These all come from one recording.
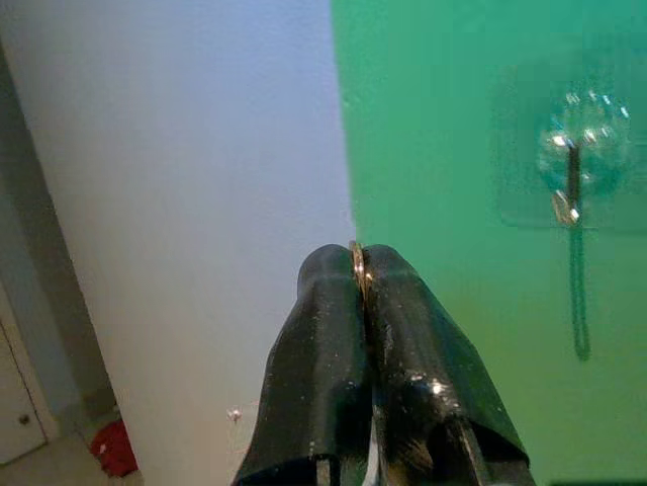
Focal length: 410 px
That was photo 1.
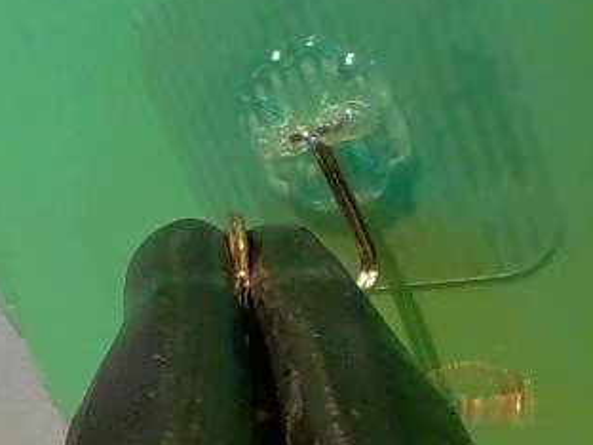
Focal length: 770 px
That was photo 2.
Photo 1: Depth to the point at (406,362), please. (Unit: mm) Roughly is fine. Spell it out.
sixty-one millimetres
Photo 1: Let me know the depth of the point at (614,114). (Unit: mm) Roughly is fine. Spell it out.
one hundred thirty-four millimetres
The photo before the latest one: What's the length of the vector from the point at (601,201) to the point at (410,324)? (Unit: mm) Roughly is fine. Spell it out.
one hundred seventeen millimetres
